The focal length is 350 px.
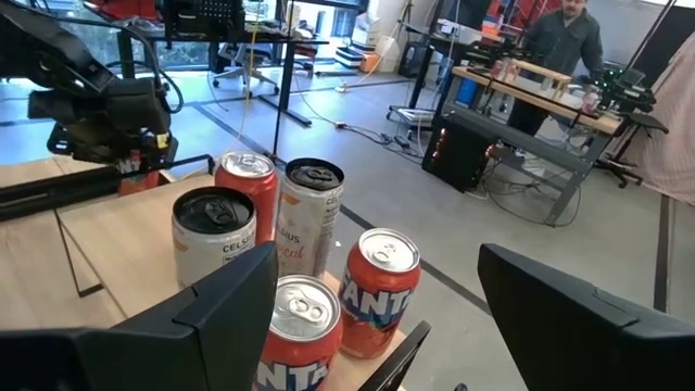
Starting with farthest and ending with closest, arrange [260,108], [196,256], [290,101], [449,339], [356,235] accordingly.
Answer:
[290,101], [260,108], [356,235], [449,339], [196,256]

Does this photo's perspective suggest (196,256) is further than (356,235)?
No

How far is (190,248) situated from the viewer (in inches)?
9.11

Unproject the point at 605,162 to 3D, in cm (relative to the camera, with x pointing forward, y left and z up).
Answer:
(409.5, -295.4, 38.3)

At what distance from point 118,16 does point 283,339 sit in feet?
8.480

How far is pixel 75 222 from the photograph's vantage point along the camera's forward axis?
0.412 meters

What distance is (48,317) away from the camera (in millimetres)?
459

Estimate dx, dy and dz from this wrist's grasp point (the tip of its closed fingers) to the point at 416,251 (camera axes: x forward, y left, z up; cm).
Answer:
(20.1, -4.4, -3.1)

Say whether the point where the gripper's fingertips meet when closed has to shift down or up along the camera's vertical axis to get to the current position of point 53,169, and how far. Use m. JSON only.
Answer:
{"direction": "up", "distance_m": 0.069}

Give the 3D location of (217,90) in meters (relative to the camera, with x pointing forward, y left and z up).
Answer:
(3.598, 1.405, 1.073)

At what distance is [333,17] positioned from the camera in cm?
537.2

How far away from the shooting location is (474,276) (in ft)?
6.772

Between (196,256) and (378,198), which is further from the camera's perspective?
(378,198)

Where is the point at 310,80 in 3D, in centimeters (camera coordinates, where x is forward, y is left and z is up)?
(464.3, 58.6, 150.9)

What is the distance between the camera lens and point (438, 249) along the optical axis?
7.263 ft

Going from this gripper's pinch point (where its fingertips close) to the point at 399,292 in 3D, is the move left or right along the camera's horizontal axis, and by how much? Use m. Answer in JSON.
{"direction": "right", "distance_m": 0.026}

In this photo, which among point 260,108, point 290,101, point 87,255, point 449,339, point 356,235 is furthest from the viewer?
point 290,101

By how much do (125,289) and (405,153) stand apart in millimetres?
3115

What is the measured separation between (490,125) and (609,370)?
303.1cm

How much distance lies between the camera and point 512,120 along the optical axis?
307.9 centimetres

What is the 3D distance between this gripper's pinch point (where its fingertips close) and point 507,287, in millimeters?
35

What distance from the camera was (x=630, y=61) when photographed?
139.14 inches

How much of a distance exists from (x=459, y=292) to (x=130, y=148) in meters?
1.787

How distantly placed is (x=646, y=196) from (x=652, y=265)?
1.668 m

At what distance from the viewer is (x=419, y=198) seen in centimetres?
270.9

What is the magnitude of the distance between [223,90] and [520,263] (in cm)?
396.3

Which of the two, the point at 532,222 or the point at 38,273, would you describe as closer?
the point at 38,273
